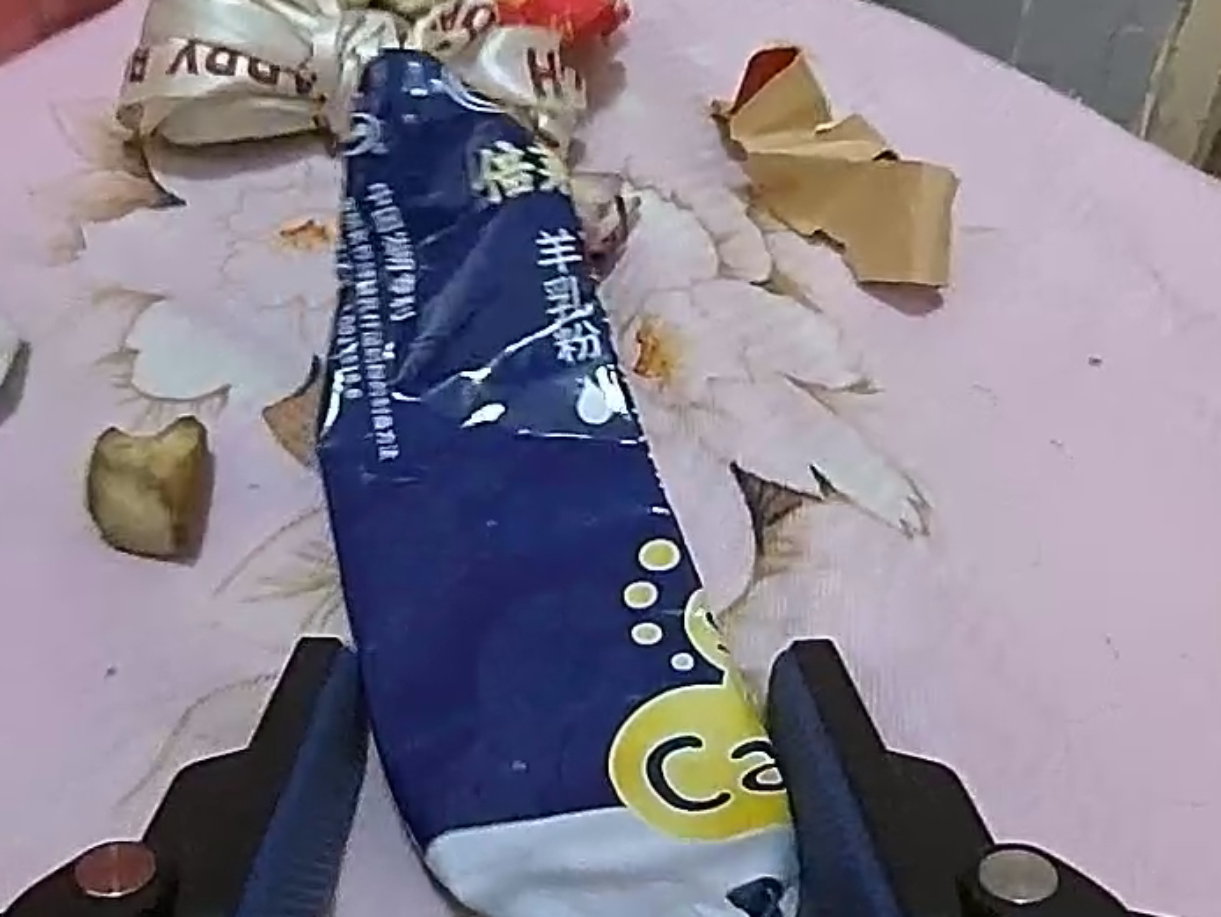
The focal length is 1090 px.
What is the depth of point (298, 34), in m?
0.199
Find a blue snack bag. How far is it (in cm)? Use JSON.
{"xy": [576, 748], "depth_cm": 11.0}
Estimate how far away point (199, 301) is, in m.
0.183
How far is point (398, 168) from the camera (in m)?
0.171
